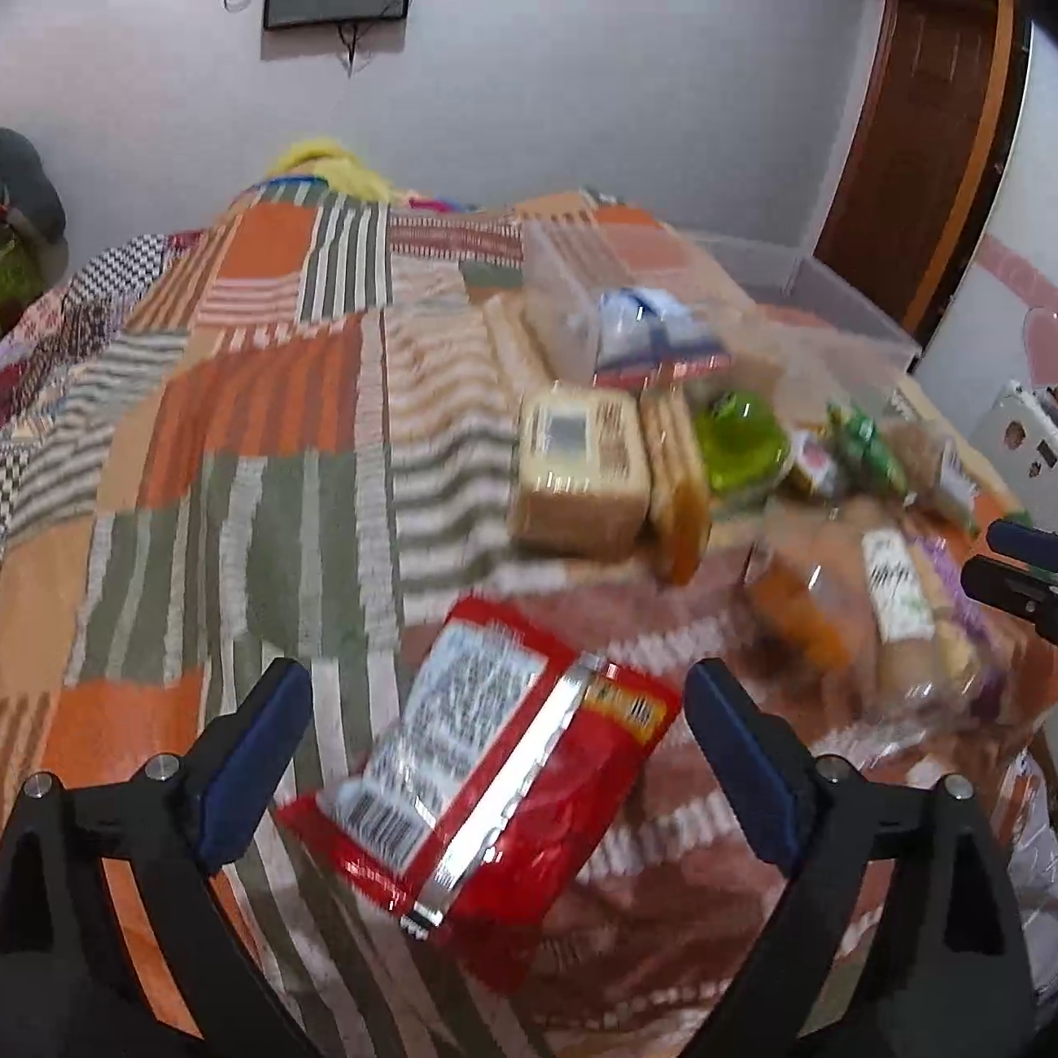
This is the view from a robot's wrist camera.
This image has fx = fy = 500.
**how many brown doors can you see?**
Just one

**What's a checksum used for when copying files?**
A checksum is used to check that the copied data matches the original and wasn't corrupted.

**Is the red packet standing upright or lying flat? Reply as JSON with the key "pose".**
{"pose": "lying flat"}

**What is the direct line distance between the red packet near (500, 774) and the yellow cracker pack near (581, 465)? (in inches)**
The distance is about 4.8 inches.

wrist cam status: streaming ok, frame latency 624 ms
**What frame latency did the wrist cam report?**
The wrist cam reported a frame latency of 624 ms.

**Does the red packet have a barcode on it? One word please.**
Yes

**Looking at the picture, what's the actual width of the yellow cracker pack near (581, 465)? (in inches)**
I'd say 2.1 inches.

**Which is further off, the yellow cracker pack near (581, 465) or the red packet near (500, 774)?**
The yellow cracker pack is the more distant one.

